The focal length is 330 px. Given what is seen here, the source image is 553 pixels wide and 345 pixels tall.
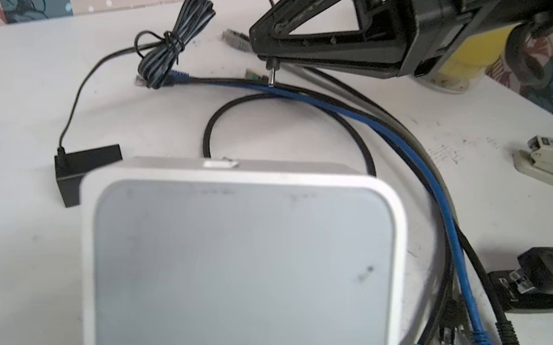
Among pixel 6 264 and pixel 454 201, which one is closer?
pixel 6 264

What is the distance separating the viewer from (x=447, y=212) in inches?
11.31

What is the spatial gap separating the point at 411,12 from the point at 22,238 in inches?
10.82

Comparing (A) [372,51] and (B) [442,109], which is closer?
(A) [372,51]

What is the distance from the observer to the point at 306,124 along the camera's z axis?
1.252 ft

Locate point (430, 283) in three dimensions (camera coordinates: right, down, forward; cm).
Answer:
(12.0, 8.2, 28.7)

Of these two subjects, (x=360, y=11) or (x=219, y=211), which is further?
(x=360, y=11)

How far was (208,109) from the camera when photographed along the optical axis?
36.2 centimetres

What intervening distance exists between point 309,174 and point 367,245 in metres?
0.019

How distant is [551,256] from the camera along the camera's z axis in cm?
27.1

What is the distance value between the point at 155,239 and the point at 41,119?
1.019 ft

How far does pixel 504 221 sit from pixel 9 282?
42.3 cm

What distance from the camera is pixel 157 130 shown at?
0.321 metres

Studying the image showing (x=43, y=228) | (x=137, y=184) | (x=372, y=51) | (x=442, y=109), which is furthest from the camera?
(x=442, y=109)

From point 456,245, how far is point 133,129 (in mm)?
295

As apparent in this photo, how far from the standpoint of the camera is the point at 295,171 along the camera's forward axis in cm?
7.2

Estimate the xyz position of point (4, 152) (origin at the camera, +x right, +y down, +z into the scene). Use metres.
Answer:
(-0.240, -0.016, 0.262)

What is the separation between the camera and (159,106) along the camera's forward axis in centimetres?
34.6

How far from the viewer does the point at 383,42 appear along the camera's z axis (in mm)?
161

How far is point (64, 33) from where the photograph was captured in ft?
1.285

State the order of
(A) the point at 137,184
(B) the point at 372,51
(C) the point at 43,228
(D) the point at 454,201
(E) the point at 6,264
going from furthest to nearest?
(D) the point at 454,201, (C) the point at 43,228, (E) the point at 6,264, (B) the point at 372,51, (A) the point at 137,184

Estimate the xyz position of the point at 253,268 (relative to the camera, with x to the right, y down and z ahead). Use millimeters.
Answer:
(-5, 19, 70)

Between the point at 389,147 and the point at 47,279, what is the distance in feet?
1.124
